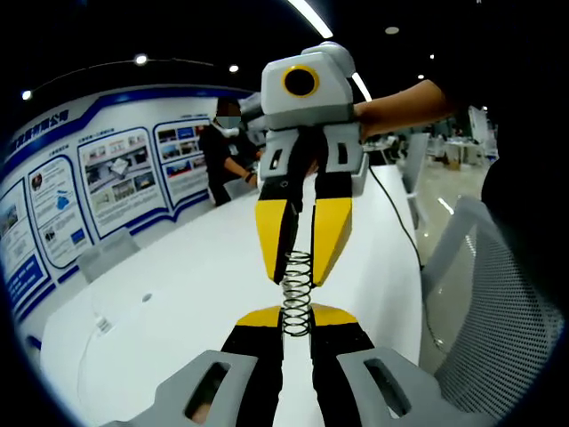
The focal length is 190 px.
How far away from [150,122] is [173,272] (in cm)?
218.9

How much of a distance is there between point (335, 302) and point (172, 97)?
9.420ft

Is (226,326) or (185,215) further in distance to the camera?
(185,215)

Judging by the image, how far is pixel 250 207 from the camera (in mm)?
1034

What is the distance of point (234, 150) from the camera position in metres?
1.495

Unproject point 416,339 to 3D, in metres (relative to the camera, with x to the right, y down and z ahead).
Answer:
(0.166, 0.160, 0.169)

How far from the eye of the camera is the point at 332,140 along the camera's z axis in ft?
0.444

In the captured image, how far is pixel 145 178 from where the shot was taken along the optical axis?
165.2 centimetres

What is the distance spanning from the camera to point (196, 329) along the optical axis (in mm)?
272

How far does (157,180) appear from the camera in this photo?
1791 mm

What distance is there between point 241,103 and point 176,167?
4.620ft

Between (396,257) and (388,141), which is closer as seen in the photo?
(396,257)

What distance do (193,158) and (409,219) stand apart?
252.5 centimetres

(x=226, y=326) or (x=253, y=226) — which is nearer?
(x=226, y=326)

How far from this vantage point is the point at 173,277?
464mm

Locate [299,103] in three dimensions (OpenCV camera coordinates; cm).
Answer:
(0.7, -9.0, 13.0)

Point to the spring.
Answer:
(297, 299)

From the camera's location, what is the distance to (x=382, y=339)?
192mm
